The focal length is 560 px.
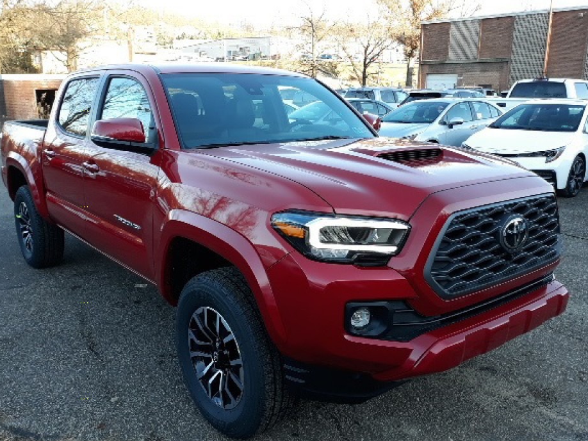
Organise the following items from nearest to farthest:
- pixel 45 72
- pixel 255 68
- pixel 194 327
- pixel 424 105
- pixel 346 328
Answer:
pixel 346 328
pixel 194 327
pixel 255 68
pixel 424 105
pixel 45 72

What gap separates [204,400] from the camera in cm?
291

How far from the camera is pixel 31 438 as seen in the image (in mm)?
2763

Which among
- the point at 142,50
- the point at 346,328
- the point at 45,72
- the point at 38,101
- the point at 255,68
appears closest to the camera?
the point at 346,328

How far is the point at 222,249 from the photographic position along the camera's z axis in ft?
8.37

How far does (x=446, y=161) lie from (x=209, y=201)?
128 centimetres

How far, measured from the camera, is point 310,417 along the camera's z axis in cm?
299

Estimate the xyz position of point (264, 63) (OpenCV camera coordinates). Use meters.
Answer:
(-2.61, -13.70, 48.73)

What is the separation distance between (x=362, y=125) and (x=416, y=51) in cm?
4454

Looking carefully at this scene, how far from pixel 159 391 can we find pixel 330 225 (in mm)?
1648

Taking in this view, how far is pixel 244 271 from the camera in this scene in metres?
2.43

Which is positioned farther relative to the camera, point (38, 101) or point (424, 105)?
point (38, 101)

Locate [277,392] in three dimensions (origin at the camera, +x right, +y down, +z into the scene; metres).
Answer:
(-0.07, 0.78, 2.52)

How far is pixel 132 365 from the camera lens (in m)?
3.53

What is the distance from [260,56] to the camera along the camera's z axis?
2477 inches

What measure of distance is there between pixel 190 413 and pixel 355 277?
4.60 feet

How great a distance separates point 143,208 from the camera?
128 inches

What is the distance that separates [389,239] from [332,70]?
41.8 metres

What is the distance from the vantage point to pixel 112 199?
362 cm

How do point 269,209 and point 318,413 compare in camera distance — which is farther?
point 318,413

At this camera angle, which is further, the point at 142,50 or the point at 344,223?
the point at 142,50

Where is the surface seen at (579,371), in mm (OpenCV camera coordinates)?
(1776, 940, 3489)

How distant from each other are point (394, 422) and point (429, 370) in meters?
0.82
